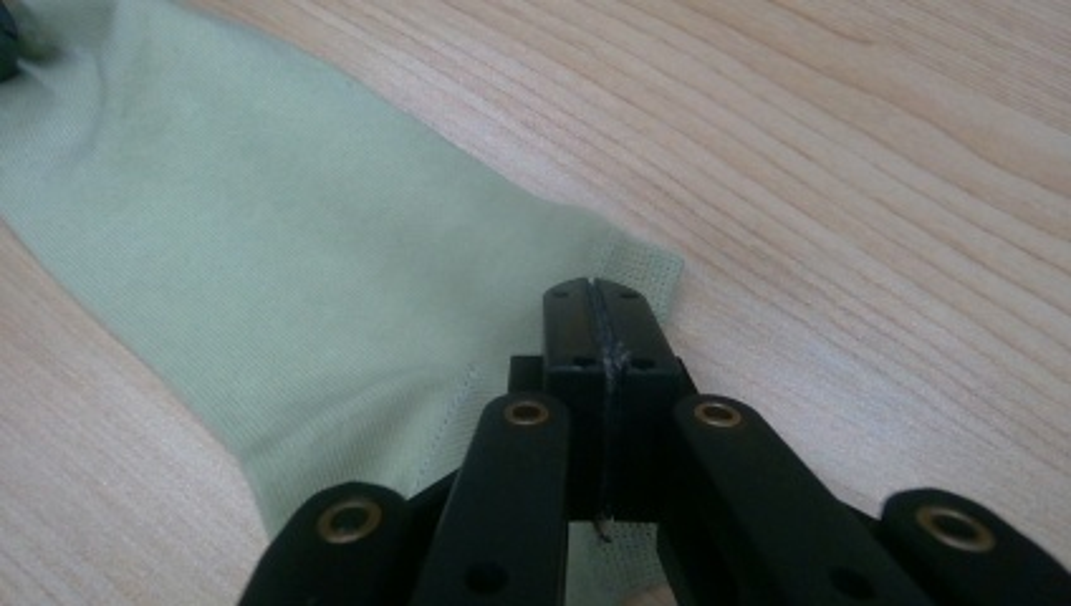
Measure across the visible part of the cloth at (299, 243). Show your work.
Physical size ≈ 8.4 cm
Endpoints: (202, 421), (378, 100)
Size in the image = √((378 − 202)² + (421 − 100)²) = 366 px
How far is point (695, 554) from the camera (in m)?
0.07
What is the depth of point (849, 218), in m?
0.13
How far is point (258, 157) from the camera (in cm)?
11.6
